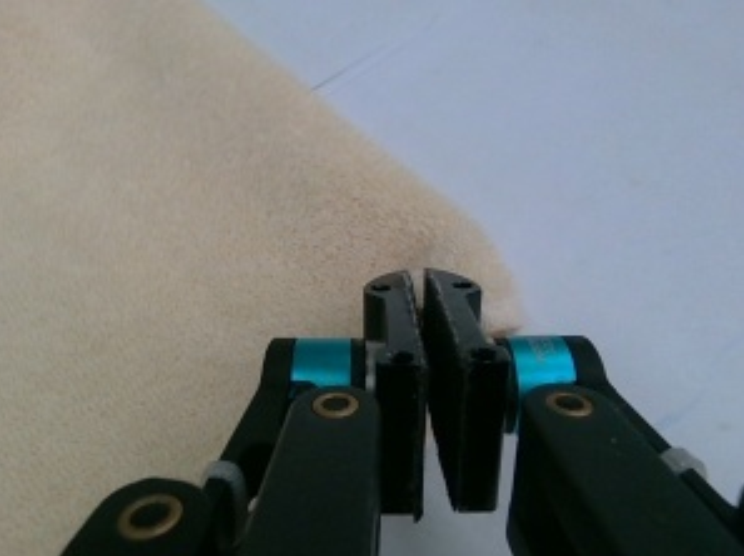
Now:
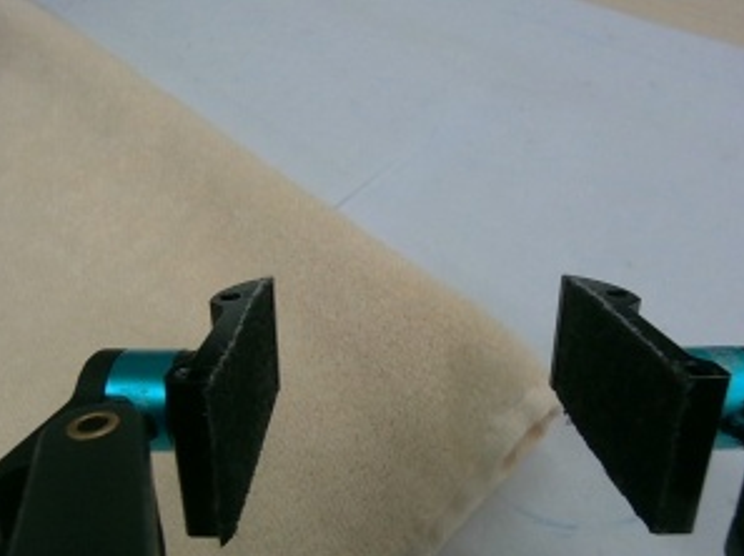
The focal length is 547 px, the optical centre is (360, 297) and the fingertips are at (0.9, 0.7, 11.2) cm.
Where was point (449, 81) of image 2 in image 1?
out of view
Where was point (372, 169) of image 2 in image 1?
[359, 51]
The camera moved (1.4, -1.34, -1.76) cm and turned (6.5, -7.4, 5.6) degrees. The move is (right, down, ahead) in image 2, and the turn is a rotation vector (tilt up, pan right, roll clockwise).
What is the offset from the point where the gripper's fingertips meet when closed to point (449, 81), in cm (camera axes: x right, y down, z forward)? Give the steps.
In image 1: out of view, so can't triangulate
Depth ~ 22.8 cm
Right of the camera = (x - centre x) * depth / focal length = (449 - 360) * 22.8 / 547 = 3.7 cm
Down from the camera = (y - centre y) * depth / focal length = (81 - 297) * 22.8 / 547 = -9.0 cm
From the fingertips = (right, down, depth) - fingertips = (3.7, -9.0, 22.8) - (0.9, 0.7, 11.2) = (2.8, -9.7, 11.6) cm
Between the fingers? no
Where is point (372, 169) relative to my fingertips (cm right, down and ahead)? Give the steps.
In image 1: (359, 51)
Lens distortion: small
Without the rotation = (359, 51) rotated by (-6.5, 7.4, -5.6) degrees = (408, 119)
Parallax in y = 119 - 169 = -50 px
Pixels from centre = 119 - 297 = -178 px
Depth = (focal length * move down - pixels from centre * move ahead) / parallax = (547 * (-1.34) - (-178) * (-1.76)) / (-50) = (-732.98 - 313.28) / (-50) = -1046.26 / (-50) = 20.9 cm
Right of the camera = (x - centre x) * depth / focal length = (372 - 360) * 20.9 / 547 = 0.5 cm
Down from the camera = (y - centre y) * depth / focal length = (169 - 297) * 20.9 / 547 = -4.9 cm
From the fingertips = (right, down, depth) - fingertips = (0.5, -4.9, 20.9) - (0.9, 0.7, 11.2) = (-0.4, -5.6, 9.7) cm
Between the fingers? no
